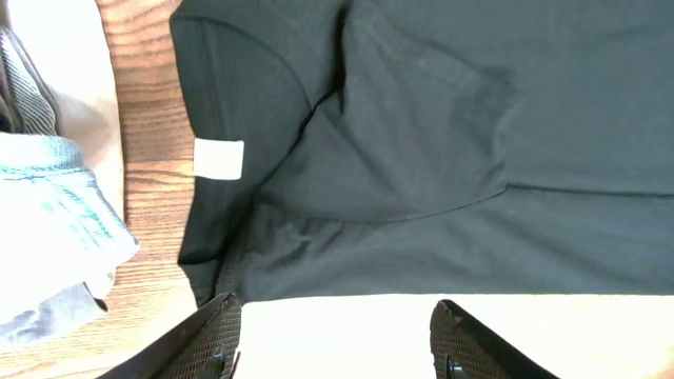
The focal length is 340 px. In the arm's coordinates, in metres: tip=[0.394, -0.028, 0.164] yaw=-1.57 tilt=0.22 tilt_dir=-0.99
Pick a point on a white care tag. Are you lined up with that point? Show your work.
White care tag: at (218, 154)
Where the gripper would land: (294, 160)
Error right in the image ≈ -0.053 m
Error up in the image ≈ 0.006 m
Image right, in the arm's axes = (cos(yaw), sin(yaw)) = (cos(-1.57), sin(-1.57)) = (0.001, -1.000)
Image up, in the arm's axes = (-sin(yaw), cos(yaw)) = (1.000, 0.001)
Move = error right * image right + error up * image up = -0.053 * (0.001, -1.000) + 0.006 * (1.000, 0.001) = (0.006, 0.053) m
Target = tip + move = (0.394, -0.028) + (0.006, 0.053) = (0.400, 0.025) m
Distance to move = sqrt(0.006^2 + 0.053^2) = 0.053 m
Lined up (within 0.02 m)? 0.053 >= 0.02, so no
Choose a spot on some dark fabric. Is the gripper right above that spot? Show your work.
Dark fabric: at (471, 177)
Where the gripper would land: (294, 160)
Error right in the image ≈ 0.143 m
Error up in the image ≈ -0.019 m
Image right, in the arm's axes = (cos(yaw), sin(yaw)) = (cos(-1.57), sin(-1.57)) = (0.001, -1.000)
Image up, in the arm's axes = (-sin(yaw), cos(yaw)) = (1.000, 0.001)
Move = error right * image right + error up * image up = 0.143 * (0.001, -1.000) + (-0.019) * (1.000, 0.001) = (-0.019, -0.143) m
Target = tip + move = (0.394, -0.028) + (-0.019, -0.143) = (0.375, -0.171) m
Distance to move = sqrt((-0.019)^2 + (-0.143)^2) = 0.144 m
Lined up (within 0.02 m)? 0.144 >= 0.02, so no
